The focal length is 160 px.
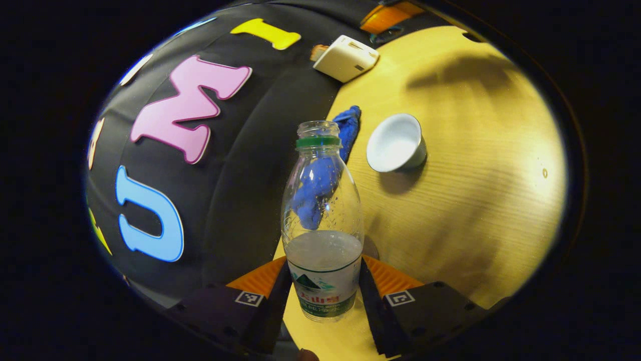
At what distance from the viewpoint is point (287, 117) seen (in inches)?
18.13

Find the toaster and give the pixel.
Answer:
(345, 57)

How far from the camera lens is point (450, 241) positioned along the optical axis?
11.3 centimetres

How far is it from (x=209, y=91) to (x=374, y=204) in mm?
518

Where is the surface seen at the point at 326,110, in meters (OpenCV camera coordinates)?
(0.006, -0.303, 0.537)

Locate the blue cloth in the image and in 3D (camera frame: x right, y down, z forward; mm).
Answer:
(348, 127), at (51, -138, 329)

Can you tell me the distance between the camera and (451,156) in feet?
0.457

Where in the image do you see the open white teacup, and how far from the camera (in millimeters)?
(395, 142), 178 millimeters

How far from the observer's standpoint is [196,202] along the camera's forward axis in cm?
34.4

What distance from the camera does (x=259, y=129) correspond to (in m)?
0.421

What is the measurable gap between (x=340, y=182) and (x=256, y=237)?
1.661 ft

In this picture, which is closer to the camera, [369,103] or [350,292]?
[350,292]

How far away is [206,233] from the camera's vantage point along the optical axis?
372mm

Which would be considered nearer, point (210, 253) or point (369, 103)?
point (369, 103)

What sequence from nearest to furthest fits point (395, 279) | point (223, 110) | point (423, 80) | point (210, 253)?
point (395, 279)
point (423, 80)
point (223, 110)
point (210, 253)

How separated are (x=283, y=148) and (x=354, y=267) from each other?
1.494 feet

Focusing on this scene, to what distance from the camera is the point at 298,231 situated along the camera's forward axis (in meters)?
0.087

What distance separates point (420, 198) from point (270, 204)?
0.441 m

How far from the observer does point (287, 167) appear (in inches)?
19.99

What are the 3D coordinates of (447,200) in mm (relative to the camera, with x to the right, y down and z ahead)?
(128, 20, 132)
